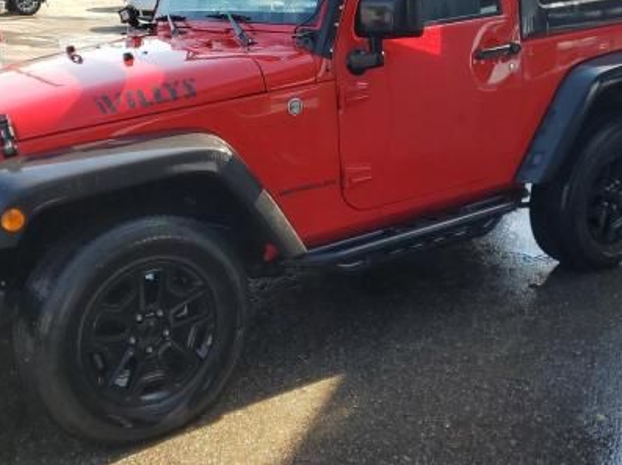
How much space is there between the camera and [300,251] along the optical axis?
10.0 feet

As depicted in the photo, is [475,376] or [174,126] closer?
[174,126]

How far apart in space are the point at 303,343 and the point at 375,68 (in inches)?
52.2

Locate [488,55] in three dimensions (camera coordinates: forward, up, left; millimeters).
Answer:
(3544, 816, -811)

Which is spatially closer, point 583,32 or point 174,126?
point 174,126

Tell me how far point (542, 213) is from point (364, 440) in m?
1.86

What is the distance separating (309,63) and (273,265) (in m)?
0.85

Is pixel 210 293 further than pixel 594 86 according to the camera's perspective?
No

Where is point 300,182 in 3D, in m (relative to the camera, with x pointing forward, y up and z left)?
(3.08, 0.20, 0.05)

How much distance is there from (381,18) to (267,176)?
2.45ft

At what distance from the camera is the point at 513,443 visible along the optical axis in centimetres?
291

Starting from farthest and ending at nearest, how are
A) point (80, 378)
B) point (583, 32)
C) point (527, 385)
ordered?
point (583, 32), point (527, 385), point (80, 378)

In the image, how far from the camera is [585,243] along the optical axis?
4208mm

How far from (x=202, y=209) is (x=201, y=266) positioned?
12.3 inches

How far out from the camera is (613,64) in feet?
12.9

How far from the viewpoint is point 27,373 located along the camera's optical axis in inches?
101

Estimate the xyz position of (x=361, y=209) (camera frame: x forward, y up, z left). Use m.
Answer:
(3.36, 0.10, -0.22)

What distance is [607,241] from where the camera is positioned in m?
4.37

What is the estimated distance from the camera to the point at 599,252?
4.32m

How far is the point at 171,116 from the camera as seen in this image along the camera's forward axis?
8.93 ft

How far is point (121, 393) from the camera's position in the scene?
2749 mm

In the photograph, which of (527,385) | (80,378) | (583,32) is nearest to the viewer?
(80,378)

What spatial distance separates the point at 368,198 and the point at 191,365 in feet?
3.50
